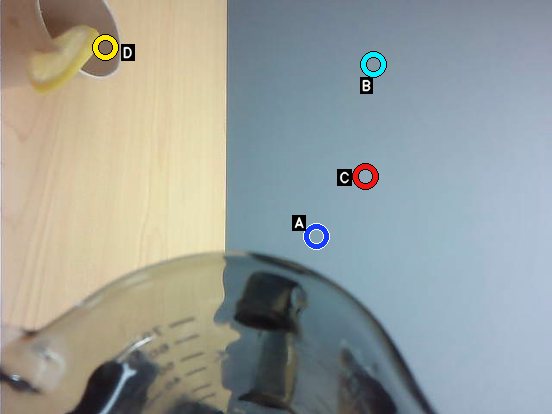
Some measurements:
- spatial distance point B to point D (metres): 0.481
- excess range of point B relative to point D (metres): 0.362
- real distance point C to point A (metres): 0.125
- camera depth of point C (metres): 0.631
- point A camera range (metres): 0.634
